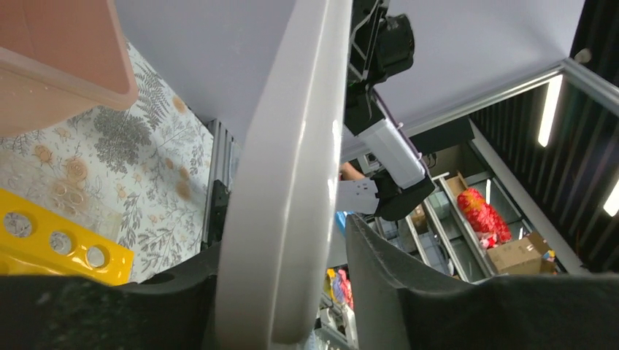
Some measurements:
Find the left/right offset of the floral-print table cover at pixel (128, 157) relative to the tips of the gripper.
285 mm left.

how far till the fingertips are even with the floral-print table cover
257 mm.

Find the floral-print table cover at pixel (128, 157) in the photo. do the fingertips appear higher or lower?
Lower.

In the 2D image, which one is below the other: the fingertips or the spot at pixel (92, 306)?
The spot at pixel (92, 306).

